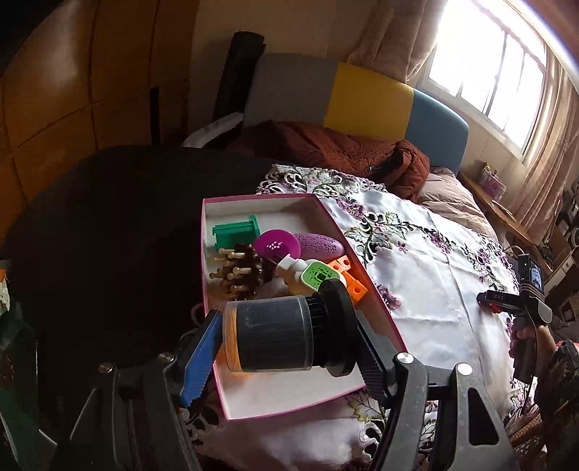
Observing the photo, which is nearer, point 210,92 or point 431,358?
point 431,358

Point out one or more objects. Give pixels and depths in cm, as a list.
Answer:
- green tag (308, 275): 23.0 cm
- wooden massage brush (241, 272): 20.7 cm
- pink-edged box (376, 304): 24.2 cm
- dark jar (275, 333): 10.0 cm
- purple oval case (320, 246): 28.5 cm
- green holder (237, 232): 27.1 cm

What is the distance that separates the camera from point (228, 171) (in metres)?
0.45

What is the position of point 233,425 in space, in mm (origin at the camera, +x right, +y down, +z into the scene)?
(-46, 155, 153)

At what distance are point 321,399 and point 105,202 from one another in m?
0.48

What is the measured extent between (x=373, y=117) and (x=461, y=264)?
2.497 ft

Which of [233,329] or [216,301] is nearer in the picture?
[233,329]

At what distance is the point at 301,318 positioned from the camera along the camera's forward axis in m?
0.10

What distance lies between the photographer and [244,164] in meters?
0.48

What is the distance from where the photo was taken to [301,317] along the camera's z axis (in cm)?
10.3

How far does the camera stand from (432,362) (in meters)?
0.22

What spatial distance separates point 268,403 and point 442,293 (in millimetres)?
322

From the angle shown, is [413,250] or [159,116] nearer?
[413,250]

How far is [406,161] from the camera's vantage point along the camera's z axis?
66.4 centimetres

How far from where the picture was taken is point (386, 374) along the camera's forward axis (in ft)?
0.21

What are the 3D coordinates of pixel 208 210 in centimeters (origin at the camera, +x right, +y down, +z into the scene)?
(-11.8, -6.7, 33.0)

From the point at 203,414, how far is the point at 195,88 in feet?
5.16

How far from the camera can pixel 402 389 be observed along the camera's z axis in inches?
2.21
